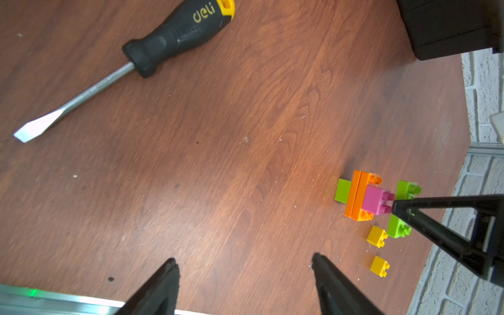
To get to the screwdriver at pixel (198, 19), which way along the depth axis does the pink brick at pixel (378, 198) move, closer to the camera or farther from it? closer
In the frame, is the pink brick at pixel (378, 198) to the right or to the left of the screwdriver at pixel (198, 19)? right
For reaching the screwdriver at pixel (198, 19), does the pink brick at pixel (378, 198) go up or down in the picture? up
